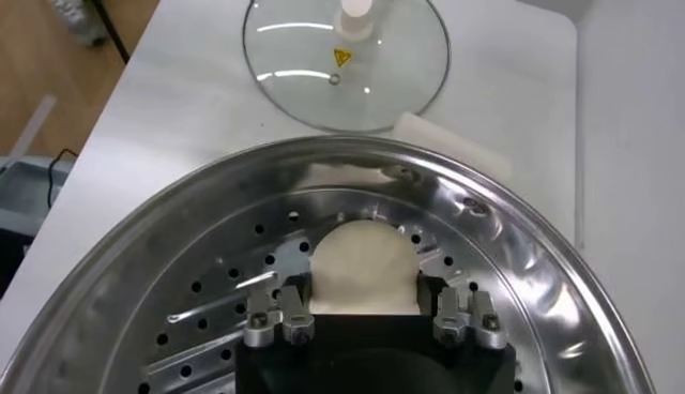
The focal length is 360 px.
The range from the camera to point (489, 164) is 217mm.
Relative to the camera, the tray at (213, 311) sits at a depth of 224mm.
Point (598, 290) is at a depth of 180mm.
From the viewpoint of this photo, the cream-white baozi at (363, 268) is 232mm away.
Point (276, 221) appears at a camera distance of 242mm.
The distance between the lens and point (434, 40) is 498mm.
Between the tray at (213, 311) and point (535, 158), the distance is 430mm.
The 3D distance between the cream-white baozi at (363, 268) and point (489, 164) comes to 102mm.
